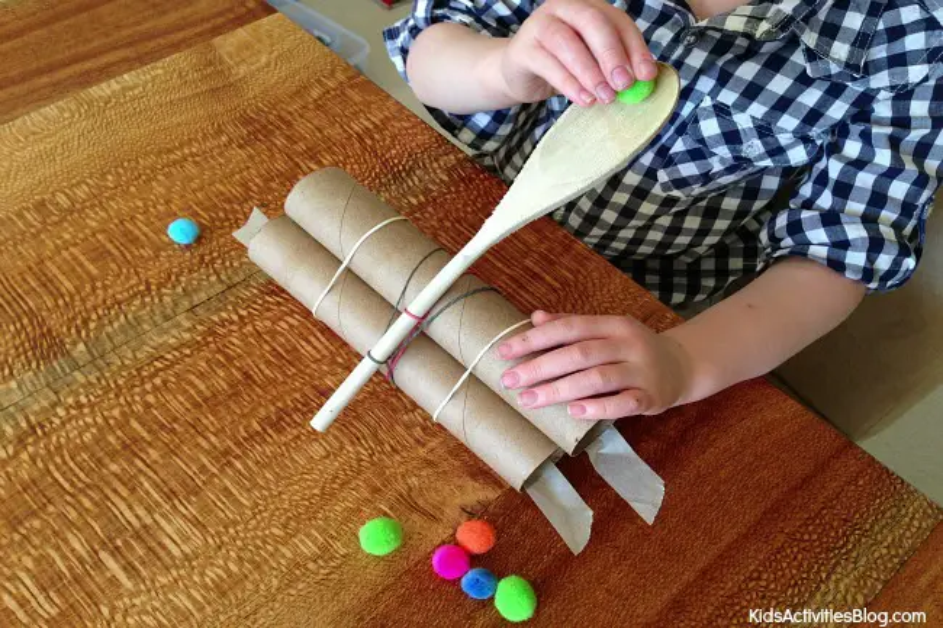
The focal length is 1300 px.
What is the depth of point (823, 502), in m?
0.867
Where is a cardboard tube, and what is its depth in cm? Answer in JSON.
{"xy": [392, 270], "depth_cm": 88.7}
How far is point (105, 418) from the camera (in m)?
0.841
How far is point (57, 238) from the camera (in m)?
0.914
